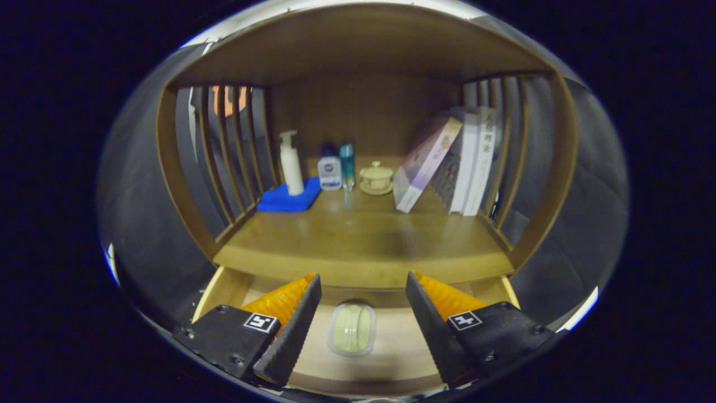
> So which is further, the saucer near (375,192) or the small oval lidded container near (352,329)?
saucer
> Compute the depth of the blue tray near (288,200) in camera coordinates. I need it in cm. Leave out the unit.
39.3
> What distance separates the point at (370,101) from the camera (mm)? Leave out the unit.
386
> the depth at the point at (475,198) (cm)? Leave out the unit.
33.3
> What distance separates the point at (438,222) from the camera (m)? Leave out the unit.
0.333
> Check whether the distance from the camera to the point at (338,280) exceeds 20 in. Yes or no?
No.
